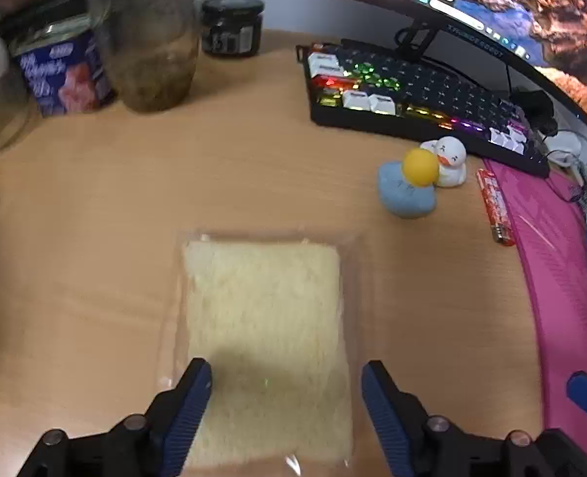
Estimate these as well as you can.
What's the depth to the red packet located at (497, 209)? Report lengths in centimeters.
approx. 22.0 cm

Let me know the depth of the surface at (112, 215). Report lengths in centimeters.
approx. 16.7 cm

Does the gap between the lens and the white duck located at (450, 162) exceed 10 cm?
yes

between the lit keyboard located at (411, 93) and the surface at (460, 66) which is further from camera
the surface at (460, 66)

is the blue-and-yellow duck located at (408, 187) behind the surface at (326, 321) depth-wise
yes

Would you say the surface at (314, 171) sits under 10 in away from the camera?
yes

